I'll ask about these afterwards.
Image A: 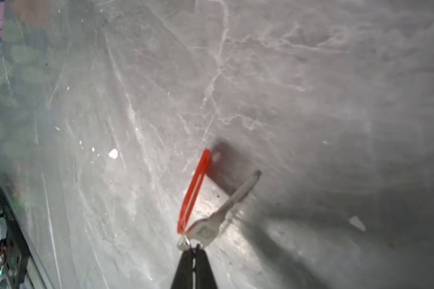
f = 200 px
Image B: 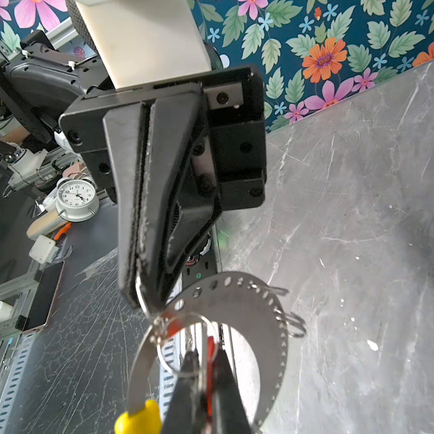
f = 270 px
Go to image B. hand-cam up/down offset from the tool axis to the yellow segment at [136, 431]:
2.8 cm down.
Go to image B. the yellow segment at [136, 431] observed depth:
10.2 cm.
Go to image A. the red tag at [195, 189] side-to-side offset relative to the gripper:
0.3 cm to the right.
